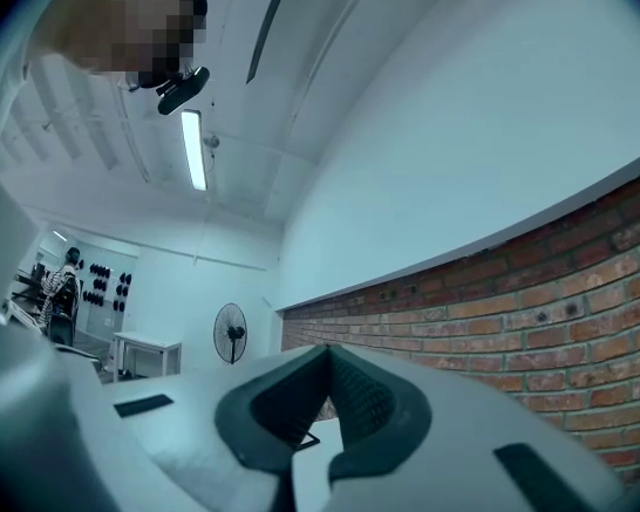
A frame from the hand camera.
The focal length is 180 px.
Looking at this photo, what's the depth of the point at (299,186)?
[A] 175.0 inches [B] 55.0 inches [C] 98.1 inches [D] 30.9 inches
C
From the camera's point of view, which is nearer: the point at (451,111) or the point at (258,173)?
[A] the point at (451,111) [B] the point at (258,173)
A
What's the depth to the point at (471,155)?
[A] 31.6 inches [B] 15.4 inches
B
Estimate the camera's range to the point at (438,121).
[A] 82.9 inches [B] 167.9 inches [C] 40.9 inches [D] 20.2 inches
D
